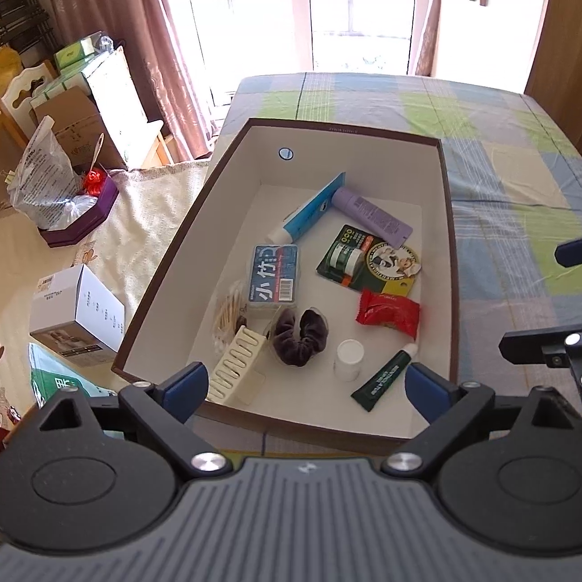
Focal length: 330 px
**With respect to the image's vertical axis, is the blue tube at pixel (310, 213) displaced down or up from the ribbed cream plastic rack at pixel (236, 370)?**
Up.

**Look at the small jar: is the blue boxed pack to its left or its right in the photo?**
Left.

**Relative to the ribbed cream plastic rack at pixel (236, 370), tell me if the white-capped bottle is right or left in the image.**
Right.

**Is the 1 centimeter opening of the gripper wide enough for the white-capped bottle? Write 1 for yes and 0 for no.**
0

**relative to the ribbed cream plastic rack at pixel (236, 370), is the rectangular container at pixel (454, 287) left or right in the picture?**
Right.

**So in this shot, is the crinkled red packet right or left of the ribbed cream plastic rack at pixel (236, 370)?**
Right.

